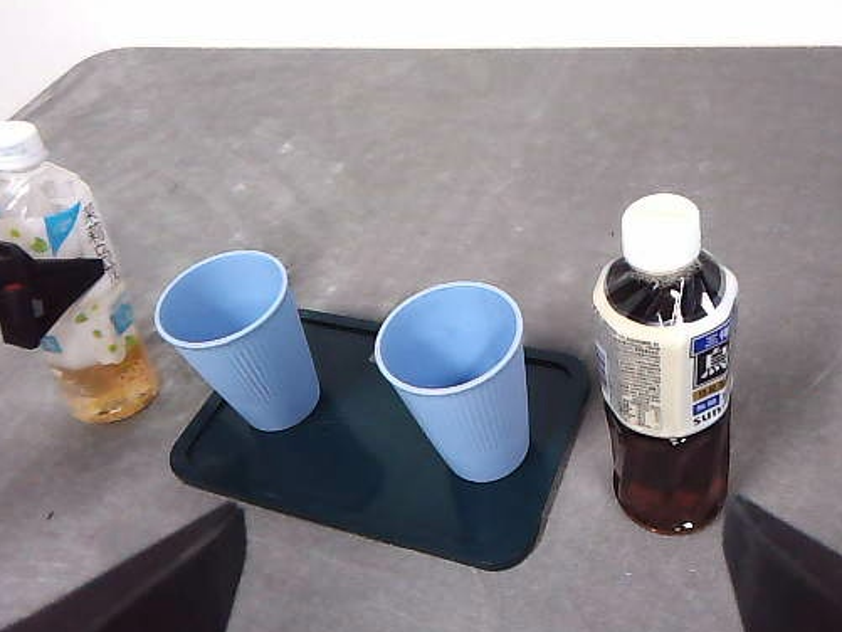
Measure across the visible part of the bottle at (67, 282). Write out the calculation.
Real span ≈ 21.6 cm
Opposite edges: (5, 123), (120, 417)
Span in the image = √((120 − 5)² + (417 − 123)²) = 316 px
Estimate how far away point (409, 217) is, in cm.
66.5
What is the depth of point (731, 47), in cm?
74.6
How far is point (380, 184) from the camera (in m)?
0.705
